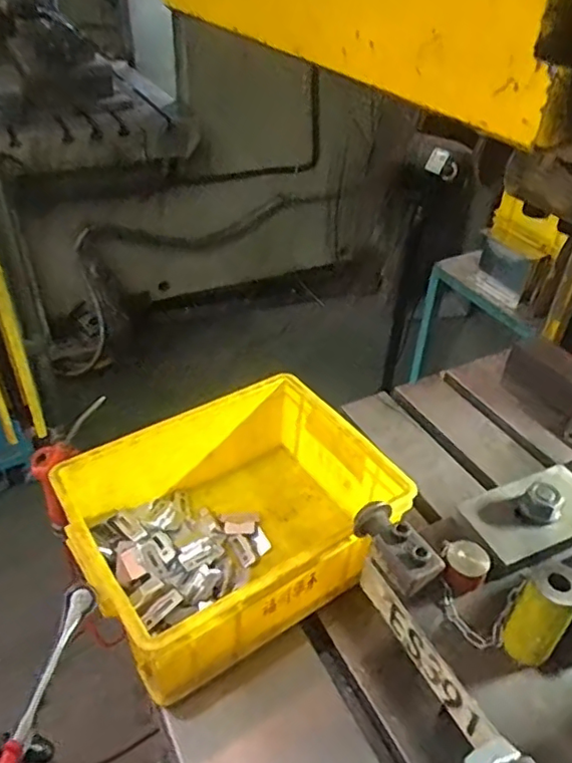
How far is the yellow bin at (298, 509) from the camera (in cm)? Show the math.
Opposite edges: (100, 611), (382, 451)
Physical size ≈ 38.0 cm
Size in the image = sqrt((382 - 100)^2 + (611 - 451)^2) = 324 px
Focal length ≈ 590 px
Distance = focal length * physical size / size in the image = 590 * 38.0 / 324 = 69.2 cm
